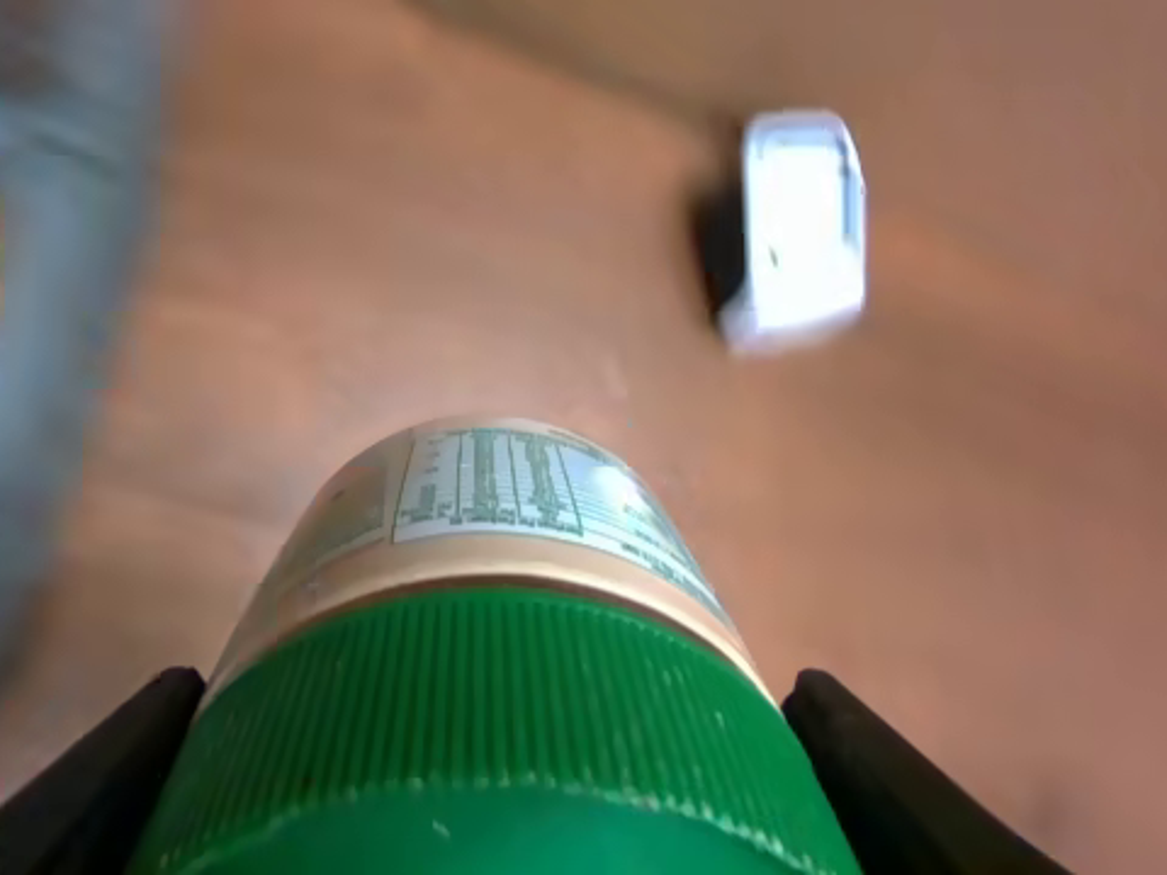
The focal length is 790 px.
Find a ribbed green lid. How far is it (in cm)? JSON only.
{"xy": [489, 727], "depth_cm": 5.8}
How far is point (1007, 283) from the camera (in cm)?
67.5
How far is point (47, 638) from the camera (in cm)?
42.2
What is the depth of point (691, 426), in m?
0.57
